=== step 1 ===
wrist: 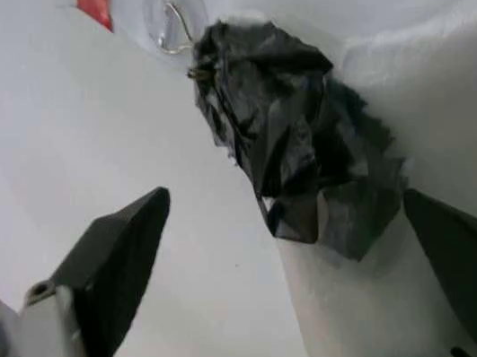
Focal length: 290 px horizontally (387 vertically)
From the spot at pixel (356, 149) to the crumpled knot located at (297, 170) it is 2.5 cm.
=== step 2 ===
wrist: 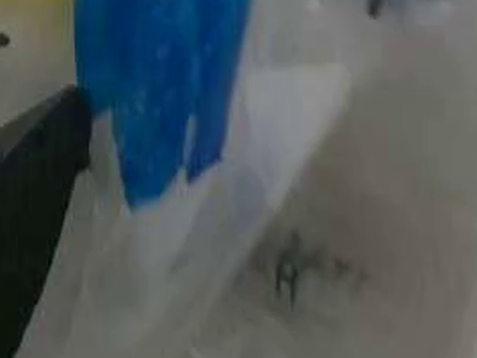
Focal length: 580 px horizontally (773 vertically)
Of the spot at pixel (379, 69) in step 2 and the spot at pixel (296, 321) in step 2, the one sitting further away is the spot at pixel (296, 321) in step 2.
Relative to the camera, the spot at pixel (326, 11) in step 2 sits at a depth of 26.2 cm.
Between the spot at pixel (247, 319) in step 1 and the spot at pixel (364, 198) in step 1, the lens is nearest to the spot at pixel (364, 198) in step 1.
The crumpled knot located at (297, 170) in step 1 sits 12.0 cm from the camera.
